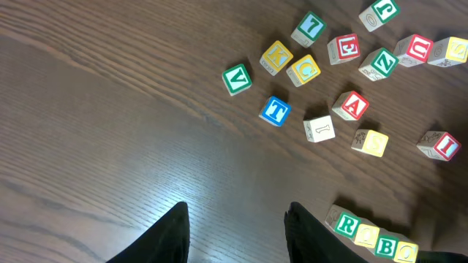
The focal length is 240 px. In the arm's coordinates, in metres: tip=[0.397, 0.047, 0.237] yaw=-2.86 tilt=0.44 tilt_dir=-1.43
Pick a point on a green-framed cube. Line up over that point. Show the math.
Green-framed cube: pixel (236, 77)
Spot straight below the gripper: (224, 152)
Gap right in the image ≈ 0.015 m
Gap up in the image ≈ 0.099 m
Image right, in the arm's axes = (cos(yaw), sin(yaw)) = (cos(-2.86), sin(-2.86)) = (-0.961, -0.278)
Image up, in the arm's axes = (-sin(yaw), cos(yaw)) = (0.278, -0.961)
Move = gap right × image right + gap up × image up = 0.015 × (-0.961, -0.278) + 0.099 × (0.278, -0.961) = (0.013, -0.099) m
New position = tip + move = (0.397, 0.047) + (0.013, -0.099) = (0.410, -0.052) m
Length of the move = √(0.013² + (-0.099)²) = 0.100 m
Lined up already (within 0.02 m)? 0.100 ≥ 0.02, so no
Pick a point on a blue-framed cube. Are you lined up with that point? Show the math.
Blue-framed cube: pixel (276, 109)
Spot straight below the gripper: (224, 152)
Gap right in the image ≈ 0.067 m
Gap up in the image ≈ 0.060 m
Image right, in the arm's axes = (cos(yaw), sin(yaw)) = (cos(-2.86), sin(-2.86)) = (-0.961, -0.278)
Image up, in the arm's axes = (-sin(yaw), cos(yaw)) = (0.278, -0.961)
Move = gap right × image right + gap up × image up = 0.067 × (-0.961, -0.278) + 0.060 × (0.278, -0.961) = (-0.048, -0.076) m
New position = tip + move = (0.397, 0.047) + (-0.048, -0.076) = (0.349, -0.029) m
Length of the move = √((-0.048)² + (-0.076)²) = 0.090 m
Lined up (within 0.02 m)? 0.090 ≥ 0.02, so no
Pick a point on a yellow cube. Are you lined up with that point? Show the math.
Yellow cube: pixel (303, 71)
Spot straight below the gripper: (224, 152)
Gap right in the image ≈ 0.101 m
Gap up in the image ≈ 0.108 m
Image right, in the arm's axes = (cos(yaw), sin(yaw)) = (cos(-2.86), sin(-2.86)) = (-0.961, -0.278)
Image up, in the arm's axes = (-sin(yaw), cos(yaw)) = (0.278, -0.961)
Move = gap right × image right + gap up × image up = 0.101 × (-0.961, -0.278) + 0.108 × (0.278, -0.961) = (-0.067, -0.132) m
New position = tip + move = (0.397, 0.047) + (-0.067, -0.132) = (0.330, -0.085) m
Length of the move = √((-0.067)² + (-0.132)²) = 0.148 m
Lined up (within 0.02 m)? 0.148 ≥ 0.02, so no
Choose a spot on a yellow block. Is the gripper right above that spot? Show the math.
Yellow block: pixel (376, 142)
Spot straight below the gripper: (224, 152)
Gap right in the image ≈ 0.203 m
Gap up in the image ≈ 0.017 m
Image right, in the arm's axes = (cos(yaw), sin(yaw)) = (cos(-2.86), sin(-2.86)) = (-0.961, -0.278)
Image up, in the arm's axes = (-sin(yaw), cos(yaw)) = (0.278, -0.961)
Move = gap right × image right + gap up × image up = 0.203 × (-0.961, -0.278) + 0.017 × (0.278, -0.961) = (-0.190, -0.073) m
New position = tip + move = (0.397, 0.047) + (-0.190, -0.073) = (0.207, -0.026) m
Length of the move = √((-0.190)² + (-0.073)²) = 0.204 m
Lined up (within 0.02 m)? 0.204 ≥ 0.02, so no
